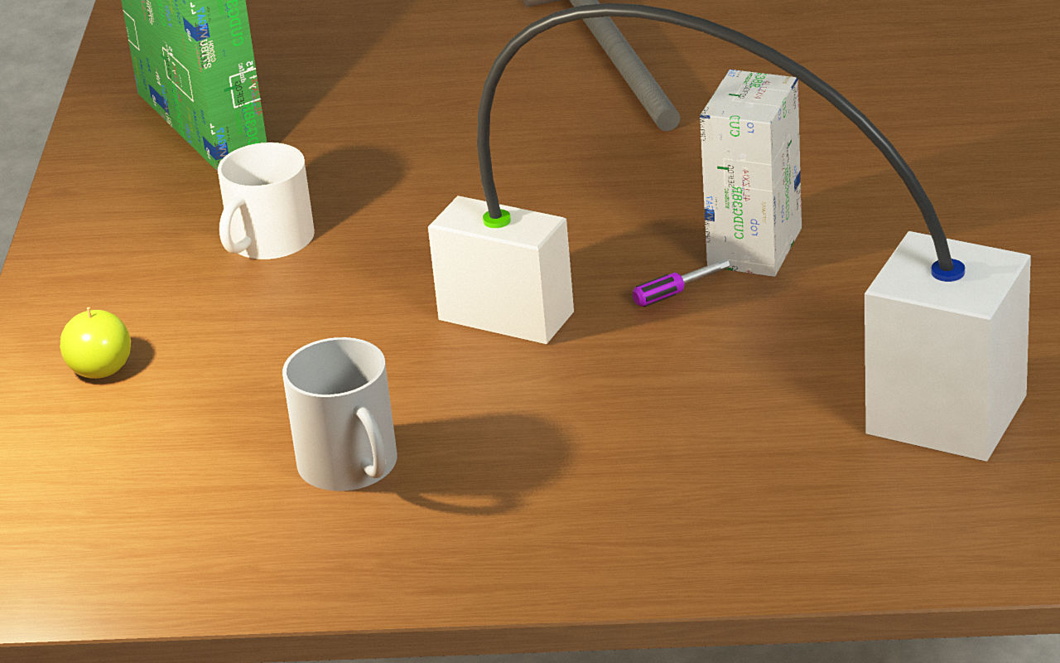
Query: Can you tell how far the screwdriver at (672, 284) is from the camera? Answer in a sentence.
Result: That's 2.51 m.
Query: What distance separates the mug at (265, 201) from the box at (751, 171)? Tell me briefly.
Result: Looks like 0.46 m.
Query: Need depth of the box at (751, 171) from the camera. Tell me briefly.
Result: Somewhere near 2.48 m.
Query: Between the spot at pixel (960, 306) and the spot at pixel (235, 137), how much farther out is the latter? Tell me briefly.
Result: 0.54 m behind.
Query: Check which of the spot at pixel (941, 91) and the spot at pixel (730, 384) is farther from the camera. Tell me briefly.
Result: the spot at pixel (941, 91)
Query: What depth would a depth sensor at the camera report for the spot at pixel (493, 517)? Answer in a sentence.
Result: It's roughly 2.27 m from the lens.
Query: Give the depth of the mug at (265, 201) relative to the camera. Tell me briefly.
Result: About 2.59 m from the camera.
